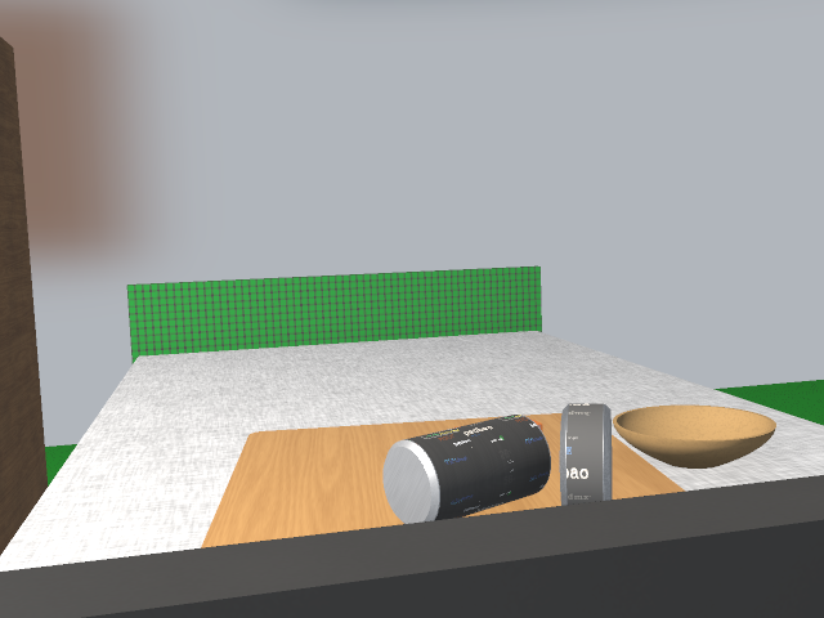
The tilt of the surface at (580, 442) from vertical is 34 deg.
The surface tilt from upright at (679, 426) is 52 deg.
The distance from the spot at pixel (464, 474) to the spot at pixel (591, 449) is 93 mm.
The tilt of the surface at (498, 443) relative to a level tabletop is 47 deg.
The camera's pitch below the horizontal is 6 deg.
